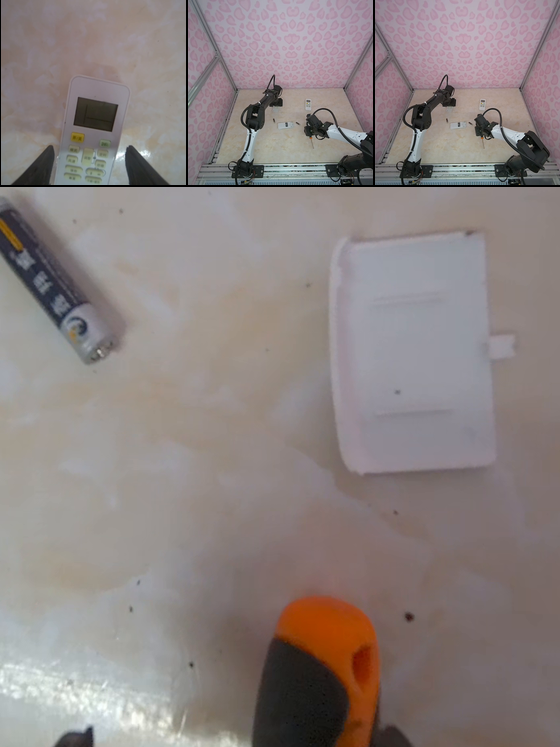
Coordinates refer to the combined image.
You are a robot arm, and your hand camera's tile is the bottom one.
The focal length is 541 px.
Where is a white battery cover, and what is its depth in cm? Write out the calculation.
Location: (415, 350)
Edges: (330, 357), (511, 347)
Apparent size = sqrt((511 - 330)^2 + (357 - 347)^2) = 181 px
True size: about 3.9 cm
Distance from the camera = focal length * true size / apparent size = 541 * 3.9 / 181 = 11.7 cm
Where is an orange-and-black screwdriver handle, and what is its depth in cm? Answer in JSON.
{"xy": [319, 740], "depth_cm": 10.0}
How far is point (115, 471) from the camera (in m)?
0.133
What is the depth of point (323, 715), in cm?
10.0
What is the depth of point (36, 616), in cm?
13.6
